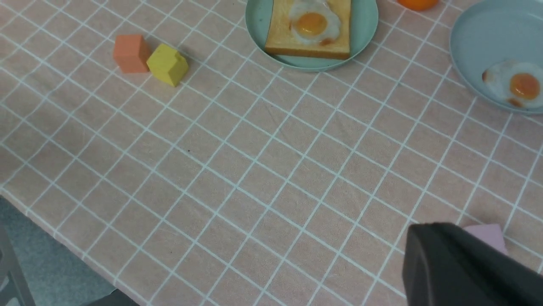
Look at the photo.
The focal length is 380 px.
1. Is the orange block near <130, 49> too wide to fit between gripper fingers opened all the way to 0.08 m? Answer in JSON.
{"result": false}
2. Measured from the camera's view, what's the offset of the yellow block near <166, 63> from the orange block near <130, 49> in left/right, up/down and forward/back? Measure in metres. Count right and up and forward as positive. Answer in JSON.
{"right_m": 0.050, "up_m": -0.020, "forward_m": -0.008}
